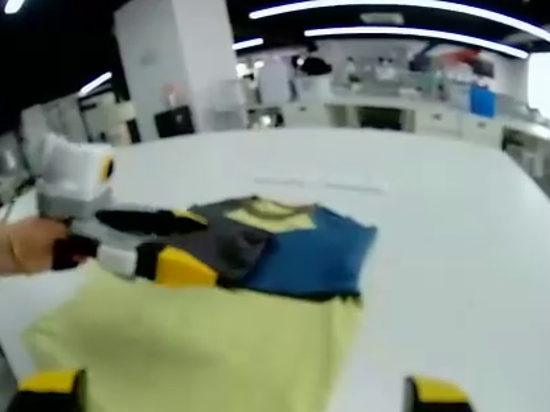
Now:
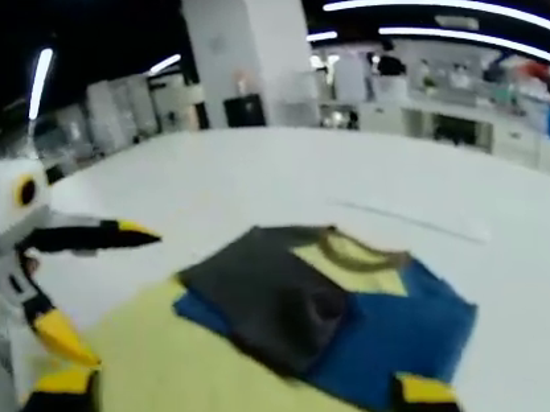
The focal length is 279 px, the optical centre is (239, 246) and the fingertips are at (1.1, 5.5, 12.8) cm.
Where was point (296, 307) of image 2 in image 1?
[230, 246]
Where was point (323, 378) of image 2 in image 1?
[256, 281]
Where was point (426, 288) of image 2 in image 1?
[331, 222]
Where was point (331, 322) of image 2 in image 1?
[257, 247]
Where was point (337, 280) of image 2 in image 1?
[261, 227]
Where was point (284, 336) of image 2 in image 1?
[223, 262]
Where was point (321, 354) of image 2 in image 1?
[252, 267]
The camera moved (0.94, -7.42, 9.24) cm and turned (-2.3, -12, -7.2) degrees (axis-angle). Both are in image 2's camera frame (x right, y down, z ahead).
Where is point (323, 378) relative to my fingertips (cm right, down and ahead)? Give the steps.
In image 1: (256, 281)
Lens distortion: too large to triangulate
Depth by eye ≈ 20.4 cm
Right of the camera ≈ 6.9 cm
Down from the camera ≈ 10.9 cm
Offset = (right, down, depth) - fingertips = (6.9, 10.9, 20.4) - (1.1, 5.5, 12.8) = (5.8, 5.4, 7.6) cm
Between the fingers? no
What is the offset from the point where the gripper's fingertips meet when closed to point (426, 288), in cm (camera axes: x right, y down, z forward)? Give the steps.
In image 1: (331, 222)
Lens distortion: too large to triangulate
Depth by eye ≈ 25.6 cm
Right of the camera ≈ 20.7 cm
Down from the camera ≈ 4.7 cm
Offset = (right, down, depth) - fingertips = (20.7, 4.7, 25.6) - (1.1, 5.5, 12.8) = (19.6, -0.8, 12.8) cm
Between the fingers? no
